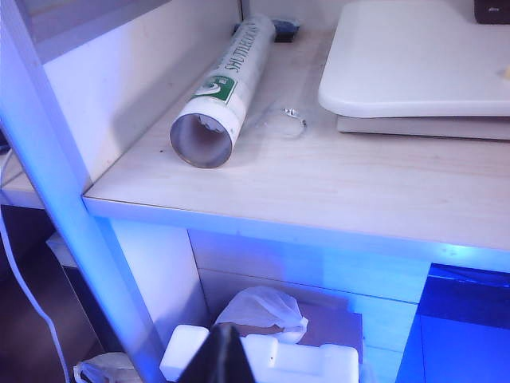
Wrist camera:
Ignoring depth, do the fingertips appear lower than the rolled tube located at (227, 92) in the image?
Yes.

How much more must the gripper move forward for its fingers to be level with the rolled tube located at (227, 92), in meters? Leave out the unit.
0.354

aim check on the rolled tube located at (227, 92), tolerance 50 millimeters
Yes.

